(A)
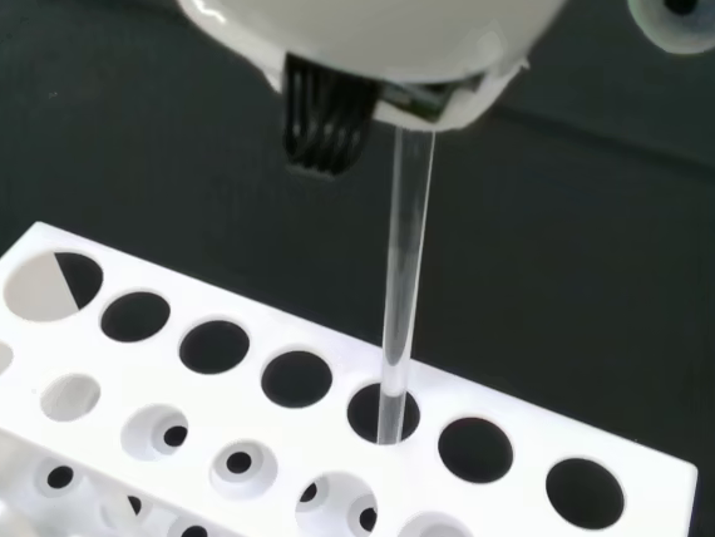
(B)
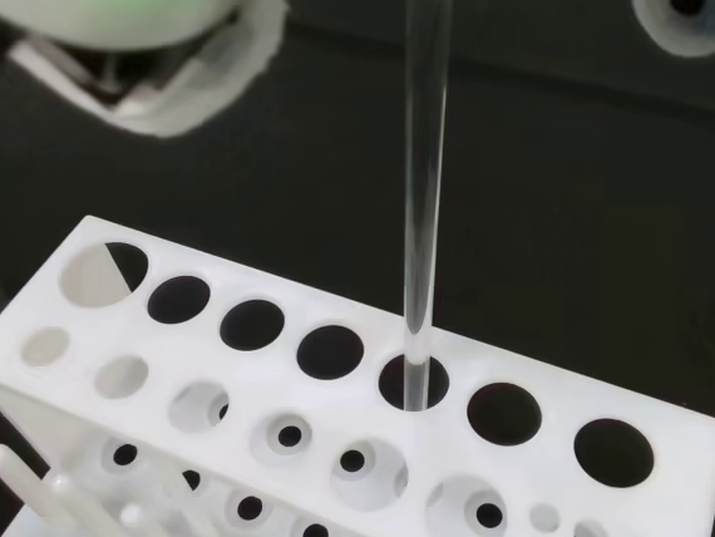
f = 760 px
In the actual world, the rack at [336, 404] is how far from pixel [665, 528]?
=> Around 0.096 m, point to point.
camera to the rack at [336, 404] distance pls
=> It's 0.233 m away.
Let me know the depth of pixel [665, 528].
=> About 0.202 m from the camera.
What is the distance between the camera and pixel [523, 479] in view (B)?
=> Somewhere near 0.213 m.
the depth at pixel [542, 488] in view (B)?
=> Estimated at 0.211 m.
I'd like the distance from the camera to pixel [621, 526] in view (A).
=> It's about 0.207 m away.
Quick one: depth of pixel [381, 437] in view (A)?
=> 0.222 m, roughly.
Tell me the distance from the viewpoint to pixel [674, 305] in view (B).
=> 0.352 m or so.
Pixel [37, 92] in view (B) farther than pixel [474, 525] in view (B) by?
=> Looks like 0.189 m.
